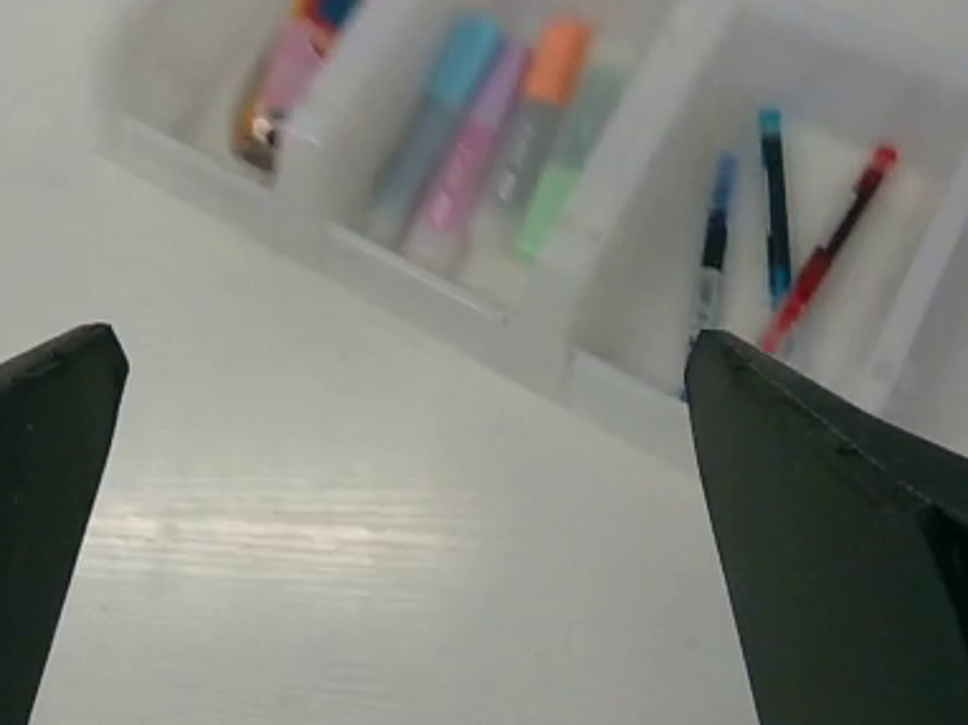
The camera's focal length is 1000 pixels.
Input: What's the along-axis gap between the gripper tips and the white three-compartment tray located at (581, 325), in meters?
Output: 0.14 m.
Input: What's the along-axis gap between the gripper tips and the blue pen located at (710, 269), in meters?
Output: 0.18 m.
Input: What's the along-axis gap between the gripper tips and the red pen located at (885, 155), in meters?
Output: 0.22 m.
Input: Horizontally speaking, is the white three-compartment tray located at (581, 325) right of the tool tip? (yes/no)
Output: Yes.
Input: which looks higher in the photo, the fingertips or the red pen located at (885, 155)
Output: The red pen located at (885, 155).
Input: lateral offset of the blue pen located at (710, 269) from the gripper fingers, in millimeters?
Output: Right 122 mm.
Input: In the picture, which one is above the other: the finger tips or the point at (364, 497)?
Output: The finger tips.
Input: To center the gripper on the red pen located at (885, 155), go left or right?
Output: Right.
